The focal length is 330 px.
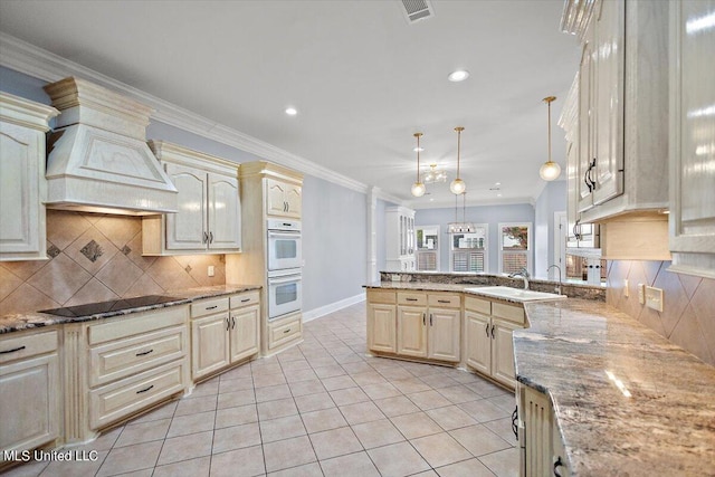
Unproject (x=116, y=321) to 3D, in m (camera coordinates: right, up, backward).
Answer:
(-1.77, -0.61, -2.45)

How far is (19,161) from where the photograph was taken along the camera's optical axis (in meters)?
2.14

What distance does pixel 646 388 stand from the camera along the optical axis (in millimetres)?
1130

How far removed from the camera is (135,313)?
2.57 m

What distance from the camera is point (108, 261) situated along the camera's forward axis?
9.60 ft

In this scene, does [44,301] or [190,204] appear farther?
[190,204]

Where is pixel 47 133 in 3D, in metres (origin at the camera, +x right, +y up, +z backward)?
(-2.34, 0.79, -2.51)

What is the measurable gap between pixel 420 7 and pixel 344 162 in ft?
12.0

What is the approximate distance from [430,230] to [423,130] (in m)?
7.23

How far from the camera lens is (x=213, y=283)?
3941 millimetres

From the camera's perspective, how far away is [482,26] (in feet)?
6.91

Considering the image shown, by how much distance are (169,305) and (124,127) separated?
4.89ft

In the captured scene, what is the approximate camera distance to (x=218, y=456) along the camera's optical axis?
215 centimetres

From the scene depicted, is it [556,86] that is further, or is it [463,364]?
[463,364]

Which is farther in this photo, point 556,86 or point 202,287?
point 202,287

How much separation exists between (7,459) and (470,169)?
6.31 m

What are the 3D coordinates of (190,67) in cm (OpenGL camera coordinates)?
(-131, 134, -261)

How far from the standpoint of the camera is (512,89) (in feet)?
9.66

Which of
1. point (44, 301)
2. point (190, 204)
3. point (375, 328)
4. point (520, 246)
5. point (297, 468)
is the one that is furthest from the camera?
point (520, 246)

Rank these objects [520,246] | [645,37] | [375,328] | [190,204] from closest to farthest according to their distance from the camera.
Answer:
[645,37] → [190,204] → [375,328] → [520,246]

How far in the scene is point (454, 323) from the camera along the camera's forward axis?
358 cm

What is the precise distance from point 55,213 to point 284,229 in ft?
7.02

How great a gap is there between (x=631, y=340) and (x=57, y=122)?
397 cm
